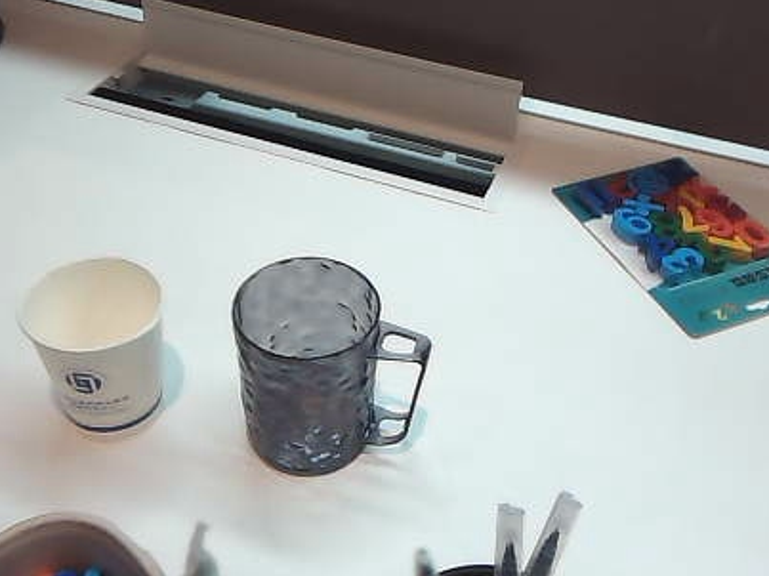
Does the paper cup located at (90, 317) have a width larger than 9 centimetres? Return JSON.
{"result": false}

